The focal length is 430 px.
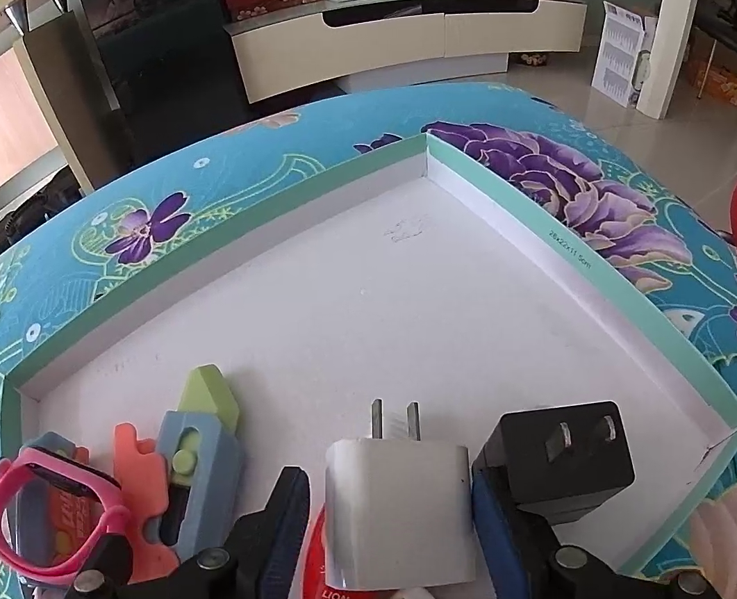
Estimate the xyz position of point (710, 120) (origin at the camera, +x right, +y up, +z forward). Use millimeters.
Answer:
(1478, 886, 1323)

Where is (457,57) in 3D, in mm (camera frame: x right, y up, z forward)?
(295, 867, 1309)

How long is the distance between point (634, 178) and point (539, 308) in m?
0.162

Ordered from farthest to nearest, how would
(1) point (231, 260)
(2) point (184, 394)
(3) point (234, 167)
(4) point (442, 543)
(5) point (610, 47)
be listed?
1. (5) point (610, 47)
2. (3) point (234, 167)
3. (1) point (231, 260)
4. (2) point (184, 394)
5. (4) point (442, 543)

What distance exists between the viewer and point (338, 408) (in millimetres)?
171

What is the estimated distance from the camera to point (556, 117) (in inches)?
12.81

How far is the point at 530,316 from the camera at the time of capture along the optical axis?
0.621 feet

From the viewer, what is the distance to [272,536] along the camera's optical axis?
0.079 m

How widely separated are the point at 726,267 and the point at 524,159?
0.153 m

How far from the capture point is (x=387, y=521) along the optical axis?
94 millimetres

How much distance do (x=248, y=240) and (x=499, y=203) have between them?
5.36 inches

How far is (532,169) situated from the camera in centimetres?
26.1

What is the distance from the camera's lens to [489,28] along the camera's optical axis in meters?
1.220

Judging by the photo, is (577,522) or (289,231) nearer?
(577,522)

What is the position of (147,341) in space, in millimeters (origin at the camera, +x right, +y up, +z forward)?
(-119, -19, 207)

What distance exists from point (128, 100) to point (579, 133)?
1.112 meters

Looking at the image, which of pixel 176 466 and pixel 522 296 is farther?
pixel 522 296

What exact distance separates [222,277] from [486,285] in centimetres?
14.0

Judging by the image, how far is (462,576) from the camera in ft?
0.300

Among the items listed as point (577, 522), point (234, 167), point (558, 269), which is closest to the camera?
point (577, 522)

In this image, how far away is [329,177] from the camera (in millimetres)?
233

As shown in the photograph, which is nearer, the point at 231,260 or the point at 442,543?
the point at 442,543

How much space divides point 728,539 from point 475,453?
0.120m
